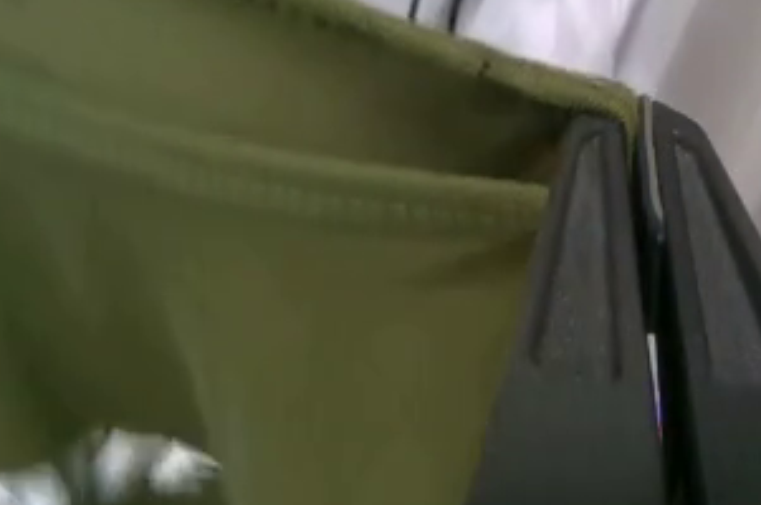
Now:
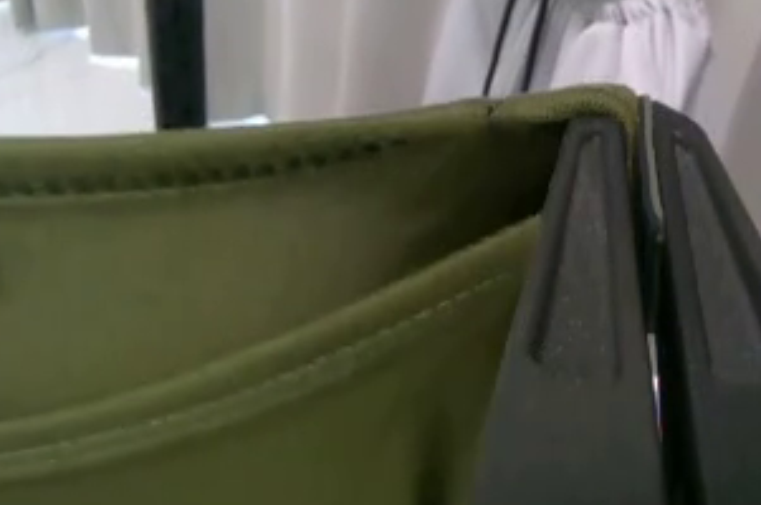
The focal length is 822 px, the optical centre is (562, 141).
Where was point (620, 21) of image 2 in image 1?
out of view
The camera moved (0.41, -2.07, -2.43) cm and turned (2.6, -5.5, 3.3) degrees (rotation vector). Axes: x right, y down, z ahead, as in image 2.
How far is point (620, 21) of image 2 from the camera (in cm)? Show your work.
Match in image 1: out of view, so can't triangulate
Depth by eye ≈ 37.0 cm
